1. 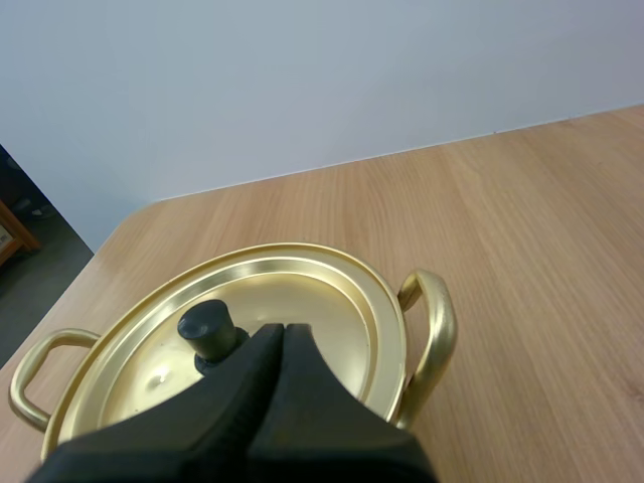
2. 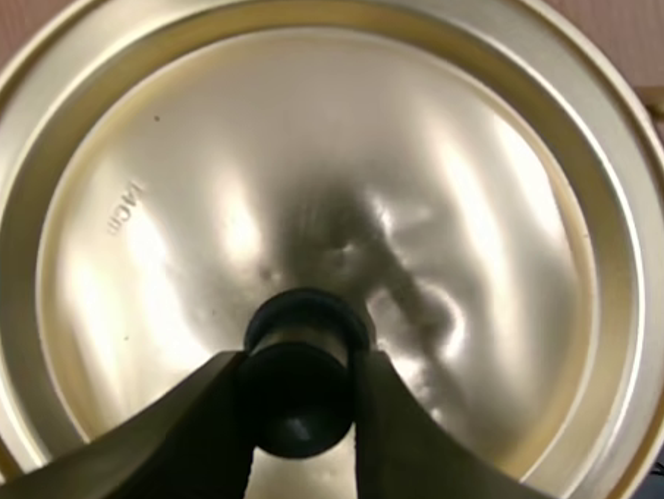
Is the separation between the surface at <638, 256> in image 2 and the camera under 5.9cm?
Nope.
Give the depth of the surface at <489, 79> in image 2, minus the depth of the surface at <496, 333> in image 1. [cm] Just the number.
-12.1
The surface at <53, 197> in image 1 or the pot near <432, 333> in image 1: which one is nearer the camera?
pot near <432, 333> in image 1
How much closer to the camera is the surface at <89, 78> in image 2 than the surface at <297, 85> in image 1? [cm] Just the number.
30.3
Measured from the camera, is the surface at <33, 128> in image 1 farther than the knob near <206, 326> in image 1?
Yep.
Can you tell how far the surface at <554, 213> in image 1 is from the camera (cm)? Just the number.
32.1
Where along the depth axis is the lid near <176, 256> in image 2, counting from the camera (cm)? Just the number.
14.7
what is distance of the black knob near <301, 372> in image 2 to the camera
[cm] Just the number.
11.2
